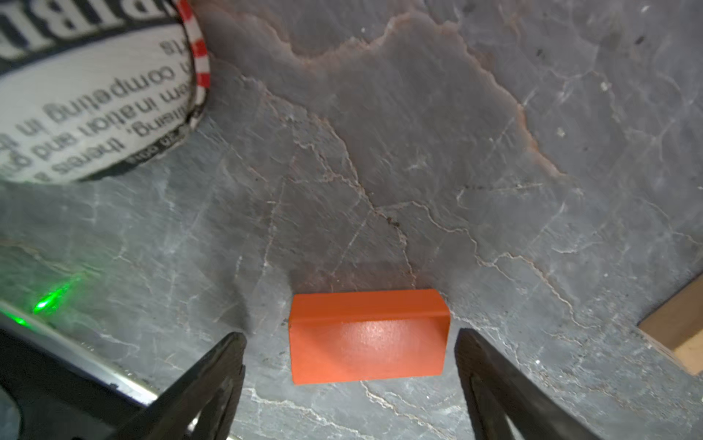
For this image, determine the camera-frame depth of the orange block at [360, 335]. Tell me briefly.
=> About 9.1 centimetres from the camera.
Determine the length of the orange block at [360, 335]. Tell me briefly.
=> Around 5.9 centimetres long.
